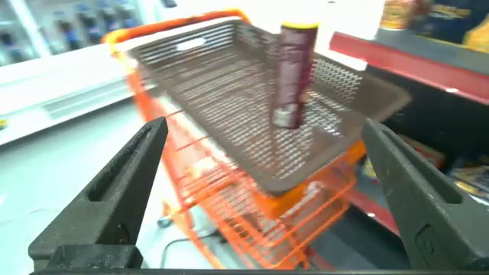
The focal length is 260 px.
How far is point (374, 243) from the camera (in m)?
1.000
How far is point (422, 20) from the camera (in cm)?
51.7
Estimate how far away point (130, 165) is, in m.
0.093
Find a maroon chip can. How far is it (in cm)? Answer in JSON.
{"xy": [298, 34], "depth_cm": 36.8}
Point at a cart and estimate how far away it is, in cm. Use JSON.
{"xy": [230, 156], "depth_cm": 37.6}
